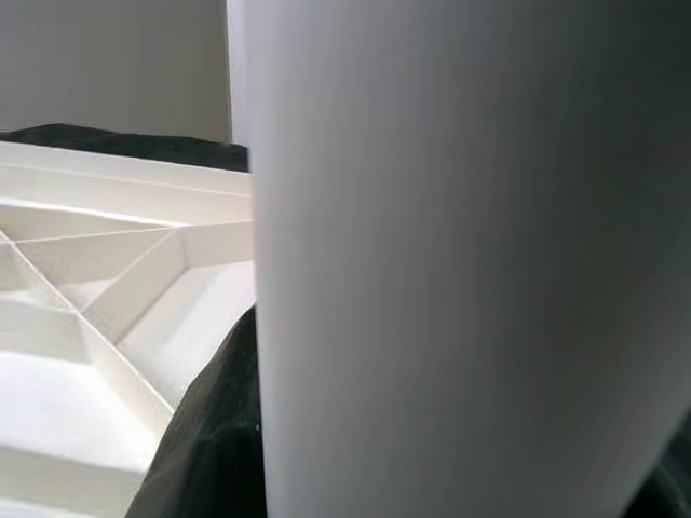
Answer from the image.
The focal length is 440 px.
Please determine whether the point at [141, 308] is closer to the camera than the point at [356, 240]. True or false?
false
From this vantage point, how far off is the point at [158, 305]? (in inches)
9.7 inches
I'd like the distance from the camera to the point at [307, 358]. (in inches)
2.4 inches
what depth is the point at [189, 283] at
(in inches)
10.6 inches
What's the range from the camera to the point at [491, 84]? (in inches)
1.7 inches
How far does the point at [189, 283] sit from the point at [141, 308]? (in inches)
1.4 inches
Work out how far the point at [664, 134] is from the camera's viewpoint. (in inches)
1.8 inches
